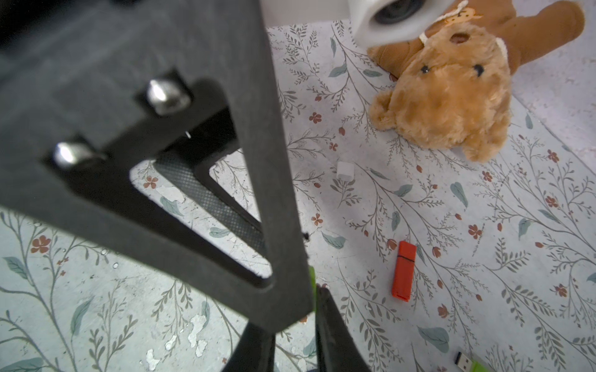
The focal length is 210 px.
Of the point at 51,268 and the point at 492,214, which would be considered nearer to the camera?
the point at 51,268

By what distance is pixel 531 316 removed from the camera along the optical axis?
226mm

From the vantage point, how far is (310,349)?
0.194 m

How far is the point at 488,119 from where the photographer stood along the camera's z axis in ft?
0.689

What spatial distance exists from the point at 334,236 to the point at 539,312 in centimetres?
23.9

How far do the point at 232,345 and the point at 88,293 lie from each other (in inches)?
5.48

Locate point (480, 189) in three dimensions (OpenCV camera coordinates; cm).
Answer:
(24.5, 0.9, 27.4)

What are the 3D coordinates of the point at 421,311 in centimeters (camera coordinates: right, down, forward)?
(13.1, 12.5, 21.5)

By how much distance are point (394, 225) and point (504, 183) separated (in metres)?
0.177

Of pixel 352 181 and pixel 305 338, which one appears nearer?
pixel 305 338

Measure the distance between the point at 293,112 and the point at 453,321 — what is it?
0.940 ft

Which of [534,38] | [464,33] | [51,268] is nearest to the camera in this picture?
[51,268]

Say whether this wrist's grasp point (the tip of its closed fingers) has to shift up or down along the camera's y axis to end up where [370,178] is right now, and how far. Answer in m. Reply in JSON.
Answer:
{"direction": "up", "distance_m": 0.056}

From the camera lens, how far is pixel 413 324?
21.0cm

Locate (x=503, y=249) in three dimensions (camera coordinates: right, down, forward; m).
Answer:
(0.249, 0.075, 0.249)

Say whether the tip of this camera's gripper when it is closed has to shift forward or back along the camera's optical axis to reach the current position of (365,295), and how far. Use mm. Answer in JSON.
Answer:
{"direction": "forward", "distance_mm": 119}

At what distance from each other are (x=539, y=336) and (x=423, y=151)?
0.719 ft

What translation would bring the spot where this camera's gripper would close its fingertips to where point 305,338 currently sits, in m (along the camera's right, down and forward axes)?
(0.009, 0.087, 0.101)

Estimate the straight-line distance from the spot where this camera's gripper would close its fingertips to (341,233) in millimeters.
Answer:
147

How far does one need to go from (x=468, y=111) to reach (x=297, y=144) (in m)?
0.183

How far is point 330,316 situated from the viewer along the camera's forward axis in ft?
0.245

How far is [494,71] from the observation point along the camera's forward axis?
0.681ft

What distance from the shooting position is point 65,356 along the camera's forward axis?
17.3cm

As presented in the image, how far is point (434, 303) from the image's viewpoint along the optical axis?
219 millimetres

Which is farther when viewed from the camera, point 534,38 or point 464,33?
point 534,38

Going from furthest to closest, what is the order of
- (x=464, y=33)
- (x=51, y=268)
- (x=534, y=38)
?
(x=534, y=38) → (x=464, y=33) → (x=51, y=268)

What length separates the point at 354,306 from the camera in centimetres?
21.0
